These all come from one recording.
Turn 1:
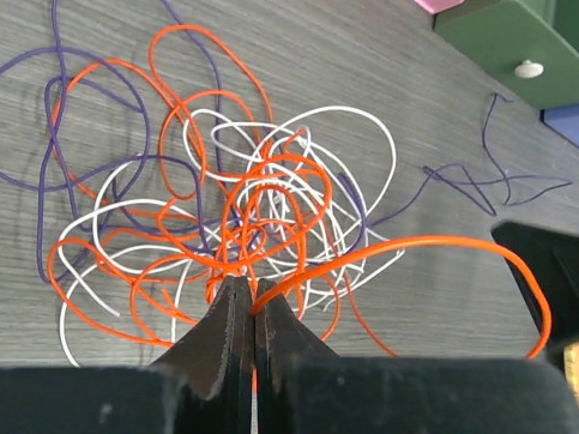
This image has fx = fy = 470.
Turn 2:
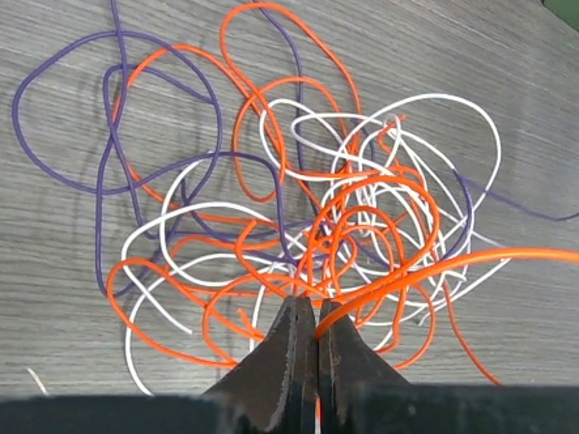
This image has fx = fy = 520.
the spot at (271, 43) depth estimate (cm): 26.0
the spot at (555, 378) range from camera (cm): 36.6
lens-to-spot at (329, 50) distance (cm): 27.5
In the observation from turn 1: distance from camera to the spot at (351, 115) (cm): 33.8
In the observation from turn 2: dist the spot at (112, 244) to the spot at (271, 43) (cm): 12.4
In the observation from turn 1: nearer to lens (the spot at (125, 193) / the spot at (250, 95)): spot at (125, 193)
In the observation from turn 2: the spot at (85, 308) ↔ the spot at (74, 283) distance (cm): 1.2
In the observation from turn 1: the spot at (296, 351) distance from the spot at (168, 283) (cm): 17.8
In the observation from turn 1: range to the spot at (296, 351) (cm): 8.9
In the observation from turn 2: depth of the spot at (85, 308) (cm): 21.7
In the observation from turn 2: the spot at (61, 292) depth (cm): 21.3
